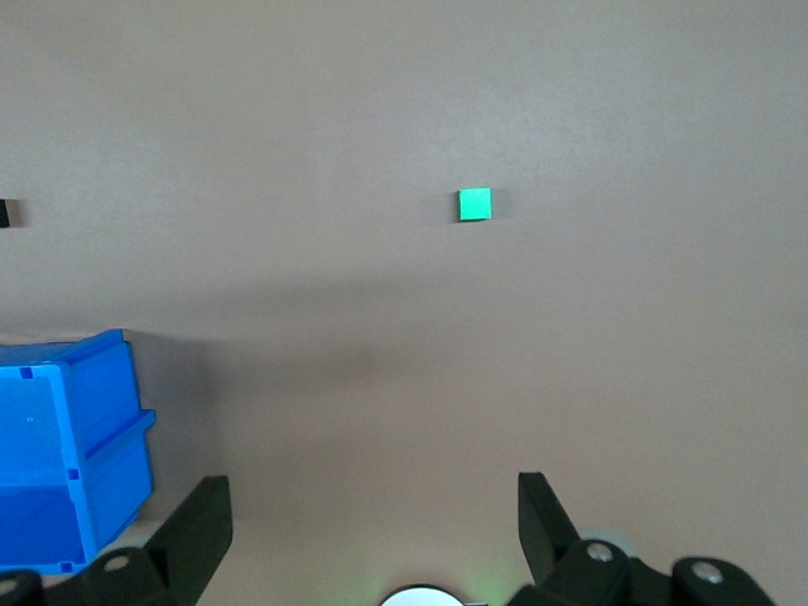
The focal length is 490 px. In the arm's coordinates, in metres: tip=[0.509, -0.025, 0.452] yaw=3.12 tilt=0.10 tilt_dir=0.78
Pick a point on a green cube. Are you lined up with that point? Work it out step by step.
Green cube: pixel (475, 201)
Spot straight below the gripper: (420, 284)
Error right in the image ~ 0.064 m
Error up in the image ~ 0.100 m
Image right, in the arm's axes = (cos(yaw), sin(yaw)) = (cos(3.12), sin(3.12)) = (-1.000, 0.022)
Image up, in the arm's axes = (-sin(yaw), cos(yaw)) = (-0.022, -1.000)
Move = error right * image right + error up * image up = 0.064 * (-1.000, 0.022) + 0.100 * (-0.022, -1.000) = (-0.066, -0.099) m
New position = tip + move = (0.509, -0.025) + (-0.066, -0.099) = (0.443, -0.124) m
Distance to move = sqrt((-0.066)**2 + (-0.099)**2) = 0.119 m
Lined up (within 0.02 m)? 0.119 >= 0.02, so no
